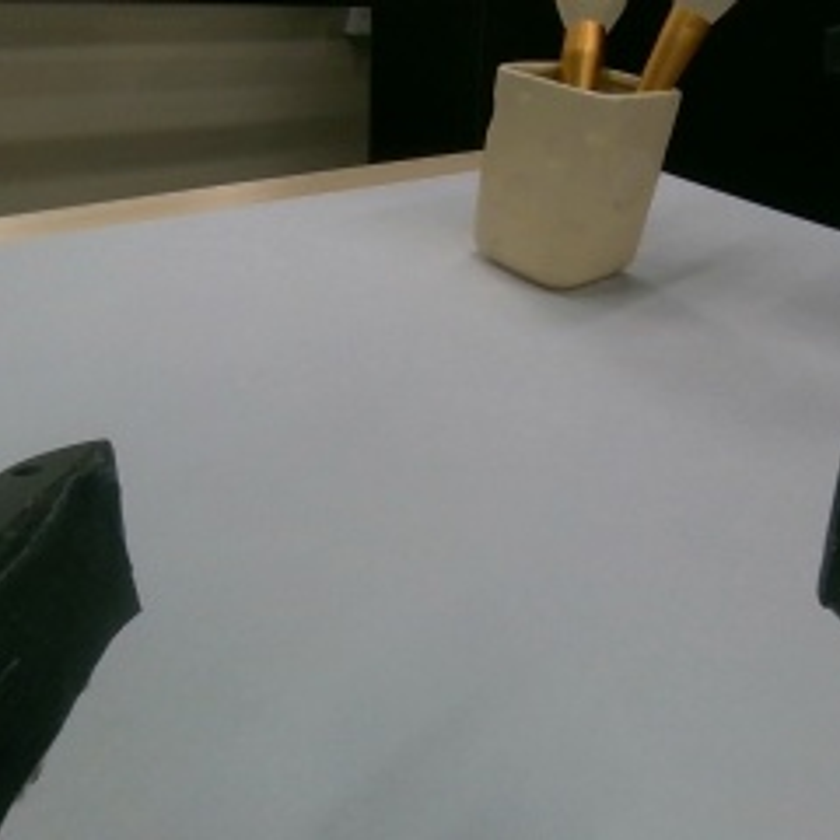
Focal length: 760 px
State which way the cream square cup must move sideways for it to be horizontally centred in the photo.
(A) right
(B) left

B

Is the width of the cream square cup shorter than 4.2 cm?
(A) No
(B) Yes

A

Looking through the camera, how would the cream square cup at 575,141 have to move, left/right, up/down and forward/back, to end up at the makeup brush at 670,47?
(A) right by 5.3 cm, down by 5.5 cm, forward by 1.2 cm
(B) left by 5.3 cm, up by 5.5 cm, forward by 1.2 cm
(C) right by 5.3 cm, up by 5.5 cm, forward by 1.2 cm
(D) left by 5.3 cm, down by 5.5 cm, forward by 1.2 cm

C

